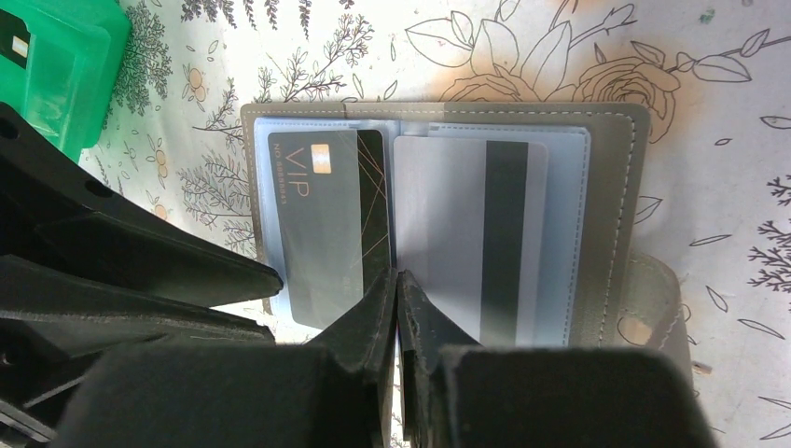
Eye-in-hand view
Input: If the camera were pointing due south, would the dark grey VIP credit card at (327, 162) be west or east of the thin credit card at (468, 182)?
Output: East
Input: Along the camera's left-right direction, which way would the thin credit card at (468, 182) have to move to get farther from the dark grey VIP credit card at (327, 162): right or left?
Output: Right
